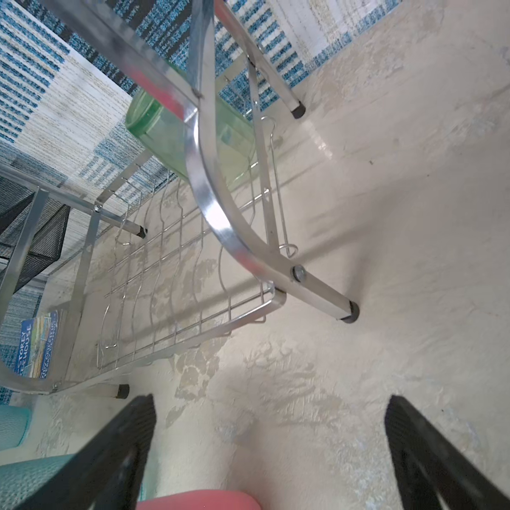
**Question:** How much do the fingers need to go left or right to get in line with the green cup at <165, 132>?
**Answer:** left by 0.078 m

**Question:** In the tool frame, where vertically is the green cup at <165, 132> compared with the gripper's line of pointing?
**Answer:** up by 0.065 m

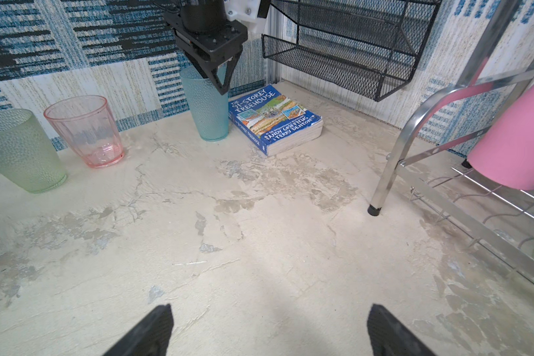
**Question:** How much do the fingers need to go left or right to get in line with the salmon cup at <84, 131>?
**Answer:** left by 0.278 m

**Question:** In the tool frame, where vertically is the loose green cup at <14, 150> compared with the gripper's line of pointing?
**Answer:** up by 0.005 m

